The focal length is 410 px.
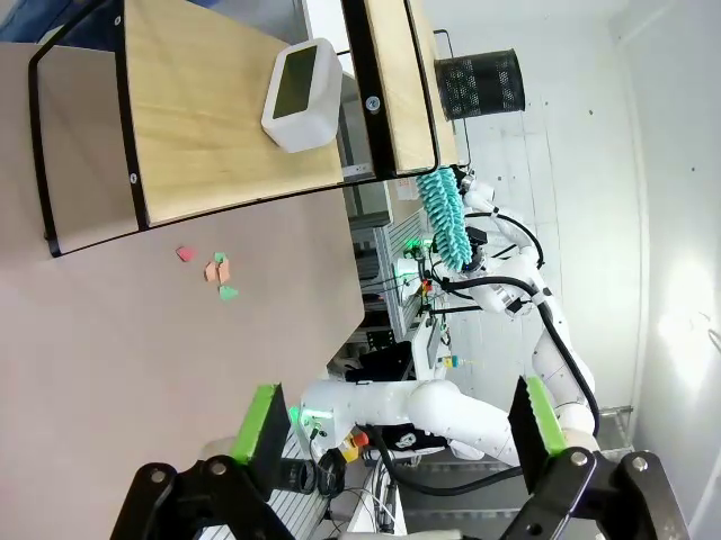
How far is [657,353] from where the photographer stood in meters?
2.837

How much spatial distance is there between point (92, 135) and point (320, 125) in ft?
0.842

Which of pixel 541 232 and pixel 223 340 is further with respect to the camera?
pixel 541 232

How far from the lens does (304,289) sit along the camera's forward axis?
81.4 cm

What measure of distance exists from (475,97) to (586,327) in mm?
3593

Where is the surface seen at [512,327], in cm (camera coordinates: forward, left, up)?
(360.6, -139.3, -47.9)

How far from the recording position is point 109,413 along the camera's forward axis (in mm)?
359

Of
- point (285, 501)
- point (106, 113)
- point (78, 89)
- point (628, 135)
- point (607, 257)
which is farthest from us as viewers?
point (607, 257)

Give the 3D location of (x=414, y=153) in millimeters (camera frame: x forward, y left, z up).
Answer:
(203, -27, 63)

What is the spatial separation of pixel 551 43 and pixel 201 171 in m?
3.555

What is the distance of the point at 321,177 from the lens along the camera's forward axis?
0.545m

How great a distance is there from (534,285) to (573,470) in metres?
0.951

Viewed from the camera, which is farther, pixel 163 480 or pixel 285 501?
pixel 285 501

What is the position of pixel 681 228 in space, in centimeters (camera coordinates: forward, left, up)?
(226.7, -227.3, 33.9)

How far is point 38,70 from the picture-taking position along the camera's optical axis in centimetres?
28.2

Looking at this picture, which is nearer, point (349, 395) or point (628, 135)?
point (349, 395)

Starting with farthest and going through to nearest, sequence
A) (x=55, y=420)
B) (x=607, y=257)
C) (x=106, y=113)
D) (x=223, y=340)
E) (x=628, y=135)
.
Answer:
(x=607, y=257) > (x=628, y=135) > (x=223, y=340) > (x=106, y=113) > (x=55, y=420)

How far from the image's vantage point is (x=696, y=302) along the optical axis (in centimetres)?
210.3

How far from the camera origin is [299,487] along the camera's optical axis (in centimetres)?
81.0

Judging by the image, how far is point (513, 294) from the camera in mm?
987

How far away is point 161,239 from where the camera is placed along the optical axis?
1.529ft

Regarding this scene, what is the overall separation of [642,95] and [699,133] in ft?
2.893

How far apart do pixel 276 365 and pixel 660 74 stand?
3074 mm
